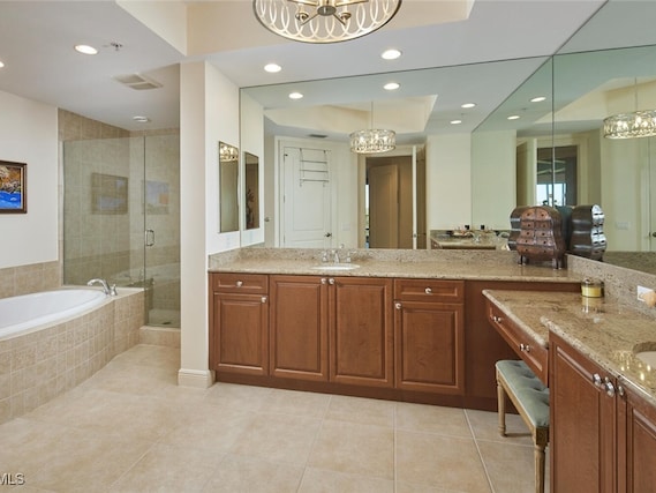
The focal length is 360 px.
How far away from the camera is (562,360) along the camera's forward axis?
1.28 meters

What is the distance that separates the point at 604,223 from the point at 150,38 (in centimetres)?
307

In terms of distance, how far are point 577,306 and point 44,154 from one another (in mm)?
4612

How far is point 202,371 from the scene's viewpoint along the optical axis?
274 centimetres

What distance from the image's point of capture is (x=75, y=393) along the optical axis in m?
2.56

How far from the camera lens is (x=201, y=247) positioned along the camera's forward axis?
271cm

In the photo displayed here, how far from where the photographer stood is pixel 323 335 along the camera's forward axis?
102 inches

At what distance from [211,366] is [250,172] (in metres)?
1.72

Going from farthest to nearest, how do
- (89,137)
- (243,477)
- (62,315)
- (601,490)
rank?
1. (89,137)
2. (62,315)
3. (243,477)
4. (601,490)

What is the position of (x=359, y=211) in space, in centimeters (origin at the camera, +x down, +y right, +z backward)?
(-31, 27, -315)

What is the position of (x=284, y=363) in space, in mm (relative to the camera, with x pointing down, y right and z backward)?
(871, -332, -2651)

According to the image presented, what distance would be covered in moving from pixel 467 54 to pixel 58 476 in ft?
11.6

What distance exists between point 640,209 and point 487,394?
139 cm

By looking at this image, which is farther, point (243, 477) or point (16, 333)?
point (16, 333)

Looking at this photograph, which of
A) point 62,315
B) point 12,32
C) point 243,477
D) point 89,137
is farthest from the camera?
point 89,137

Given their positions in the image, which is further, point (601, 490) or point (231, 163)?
point (231, 163)

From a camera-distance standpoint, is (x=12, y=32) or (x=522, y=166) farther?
(x=522, y=166)

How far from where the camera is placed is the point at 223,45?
2448mm

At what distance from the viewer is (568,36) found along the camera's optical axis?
2338 millimetres

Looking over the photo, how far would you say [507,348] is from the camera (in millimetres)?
2390

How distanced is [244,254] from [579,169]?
8.66 feet

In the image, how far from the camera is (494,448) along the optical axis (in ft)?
6.66

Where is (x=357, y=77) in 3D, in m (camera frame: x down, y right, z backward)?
(-1.37, 0.24, -2.91)
